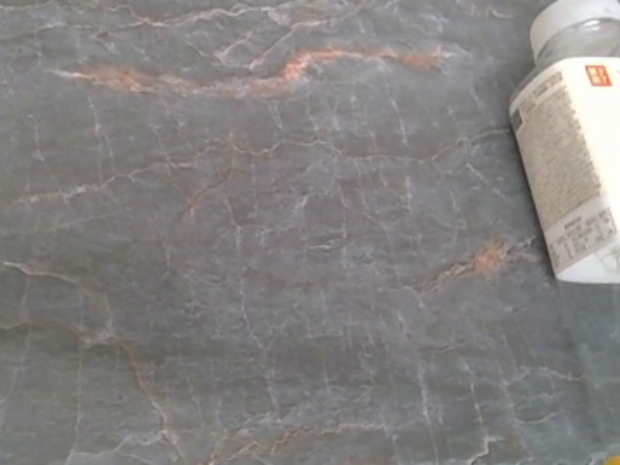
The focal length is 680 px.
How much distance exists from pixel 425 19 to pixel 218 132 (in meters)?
0.13

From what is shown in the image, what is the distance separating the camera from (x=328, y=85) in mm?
293

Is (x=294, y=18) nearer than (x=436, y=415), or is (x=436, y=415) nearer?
(x=436, y=415)

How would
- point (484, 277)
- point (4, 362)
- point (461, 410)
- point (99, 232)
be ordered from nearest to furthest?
point (4, 362), point (99, 232), point (461, 410), point (484, 277)

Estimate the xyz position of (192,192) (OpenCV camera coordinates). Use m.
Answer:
(-0.043, -0.015, 0.247)

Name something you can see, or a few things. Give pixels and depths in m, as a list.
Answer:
- white-labelled bottle [608,166]: 0.266 m
- table [133,253]: 0.229 m

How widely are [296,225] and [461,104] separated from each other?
0.359 feet

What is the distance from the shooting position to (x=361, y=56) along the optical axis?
0.31m

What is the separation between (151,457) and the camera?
0.671ft

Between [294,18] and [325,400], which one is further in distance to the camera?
[294,18]

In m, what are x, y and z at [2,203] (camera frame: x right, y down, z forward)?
(-0.103, -0.010, 0.219)

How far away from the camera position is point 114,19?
266 mm

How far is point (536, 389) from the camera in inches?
10.50

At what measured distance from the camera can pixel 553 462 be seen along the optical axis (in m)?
0.26

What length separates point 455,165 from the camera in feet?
0.98

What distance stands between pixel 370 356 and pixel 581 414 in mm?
89

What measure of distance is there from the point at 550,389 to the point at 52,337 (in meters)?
0.18

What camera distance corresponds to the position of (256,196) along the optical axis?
0.842 ft
